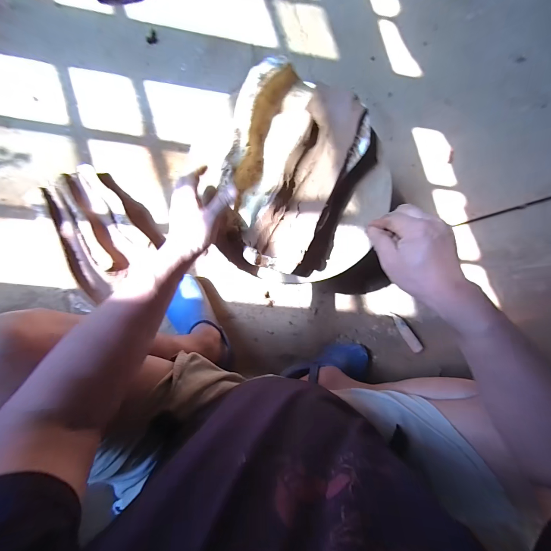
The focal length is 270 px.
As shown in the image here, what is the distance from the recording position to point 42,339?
1.018 feet

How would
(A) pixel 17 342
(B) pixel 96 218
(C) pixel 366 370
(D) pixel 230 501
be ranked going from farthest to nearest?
(C) pixel 366 370 > (B) pixel 96 218 > (A) pixel 17 342 > (D) pixel 230 501

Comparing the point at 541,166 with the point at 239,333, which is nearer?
the point at 239,333

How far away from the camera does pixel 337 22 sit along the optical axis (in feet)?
2.769

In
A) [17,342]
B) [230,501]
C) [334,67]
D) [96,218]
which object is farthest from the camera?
[334,67]

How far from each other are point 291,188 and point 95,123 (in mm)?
649

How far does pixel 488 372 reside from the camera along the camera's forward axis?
307mm

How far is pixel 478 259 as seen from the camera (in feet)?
2.967

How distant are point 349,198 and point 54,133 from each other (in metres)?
0.801

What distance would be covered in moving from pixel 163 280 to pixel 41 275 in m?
0.664

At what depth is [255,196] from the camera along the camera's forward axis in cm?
47.8

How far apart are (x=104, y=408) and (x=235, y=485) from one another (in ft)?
0.520

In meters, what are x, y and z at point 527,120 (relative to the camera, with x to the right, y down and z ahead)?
(0.853, -0.525, 0.923)

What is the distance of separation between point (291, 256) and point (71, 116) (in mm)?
765

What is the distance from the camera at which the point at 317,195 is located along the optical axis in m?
0.490

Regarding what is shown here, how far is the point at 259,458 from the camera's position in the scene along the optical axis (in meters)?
0.232

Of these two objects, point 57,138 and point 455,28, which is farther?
point 455,28

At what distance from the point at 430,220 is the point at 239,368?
0.635 m

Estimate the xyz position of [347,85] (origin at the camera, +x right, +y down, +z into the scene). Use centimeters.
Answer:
(23.3, -61.2, 88.0)

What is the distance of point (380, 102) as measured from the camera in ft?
2.916

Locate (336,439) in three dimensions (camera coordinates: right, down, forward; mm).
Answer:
(63, 169, 282)

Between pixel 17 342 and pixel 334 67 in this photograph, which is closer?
pixel 17 342

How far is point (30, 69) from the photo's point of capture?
734 millimetres
